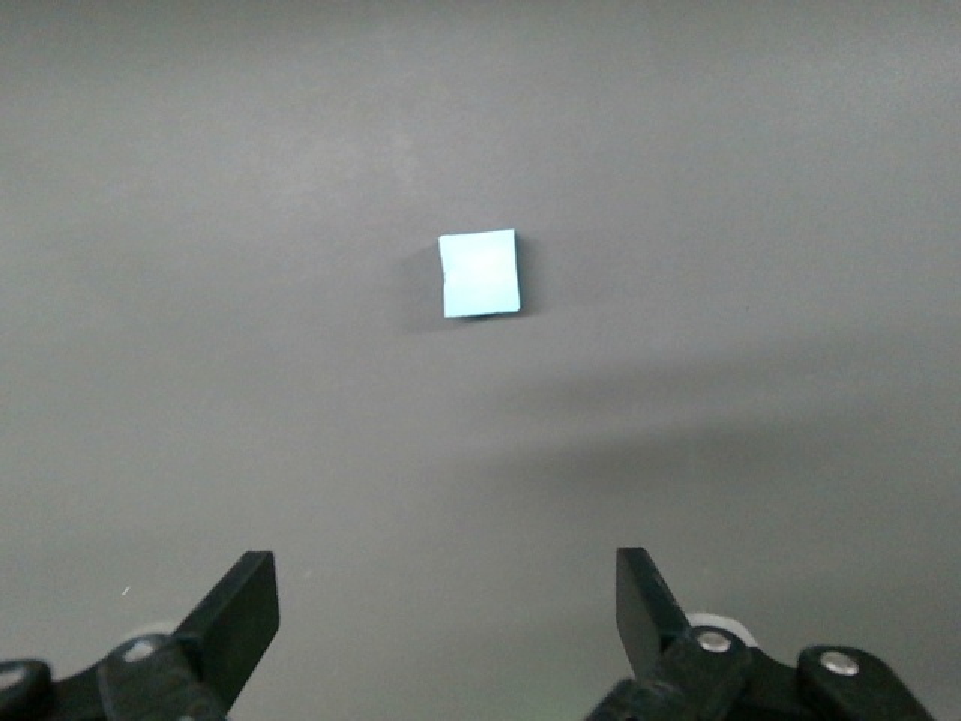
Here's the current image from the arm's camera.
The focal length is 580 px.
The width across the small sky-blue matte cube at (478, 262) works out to 5.6 cm.
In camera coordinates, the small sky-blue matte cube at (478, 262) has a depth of 46.0 cm.
